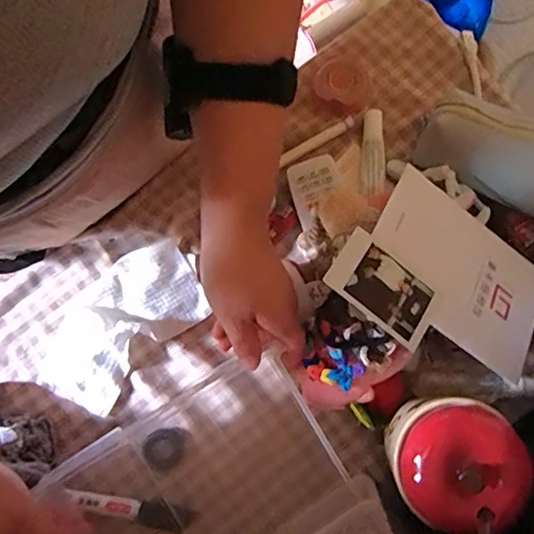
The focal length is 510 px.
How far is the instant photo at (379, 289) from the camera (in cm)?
36.8
